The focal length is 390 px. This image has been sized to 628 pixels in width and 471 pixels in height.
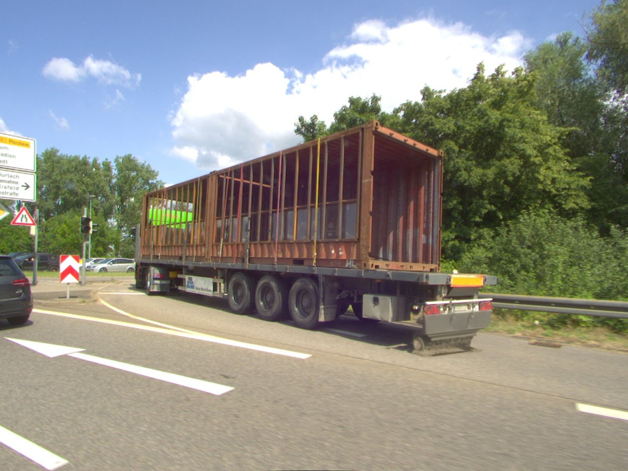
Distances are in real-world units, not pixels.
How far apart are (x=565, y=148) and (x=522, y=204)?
4.97 meters

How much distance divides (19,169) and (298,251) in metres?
13.7

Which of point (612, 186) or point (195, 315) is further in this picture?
point (612, 186)

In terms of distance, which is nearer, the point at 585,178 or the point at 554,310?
the point at 554,310

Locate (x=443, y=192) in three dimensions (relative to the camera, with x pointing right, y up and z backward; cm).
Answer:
(284, 91, -848)

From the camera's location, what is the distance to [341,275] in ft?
23.7

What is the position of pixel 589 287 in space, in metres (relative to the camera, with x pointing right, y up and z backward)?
(7.59, -1.38, -10.69)

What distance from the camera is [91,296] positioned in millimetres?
11477

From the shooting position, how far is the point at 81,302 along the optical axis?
10.6 meters

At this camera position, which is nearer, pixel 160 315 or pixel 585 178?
pixel 160 315

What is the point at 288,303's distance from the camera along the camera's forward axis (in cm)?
848

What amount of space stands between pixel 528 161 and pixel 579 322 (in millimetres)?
13730

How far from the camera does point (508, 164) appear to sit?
54.1ft

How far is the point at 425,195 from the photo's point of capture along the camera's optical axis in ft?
28.8

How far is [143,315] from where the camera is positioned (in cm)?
881

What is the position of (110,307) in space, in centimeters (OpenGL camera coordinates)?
(-534, -182, -1004)

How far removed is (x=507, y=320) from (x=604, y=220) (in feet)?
50.2

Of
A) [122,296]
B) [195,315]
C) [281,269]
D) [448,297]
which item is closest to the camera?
[448,297]

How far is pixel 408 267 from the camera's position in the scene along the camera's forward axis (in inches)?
287

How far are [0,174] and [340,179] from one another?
43.6ft

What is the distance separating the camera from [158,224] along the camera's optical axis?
14391 mm

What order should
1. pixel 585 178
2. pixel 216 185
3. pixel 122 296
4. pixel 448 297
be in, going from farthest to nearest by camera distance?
pixel 585 178
pixel 122 296
pixel 216 185
pixel 448 297

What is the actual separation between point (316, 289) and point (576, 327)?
5.67 metres
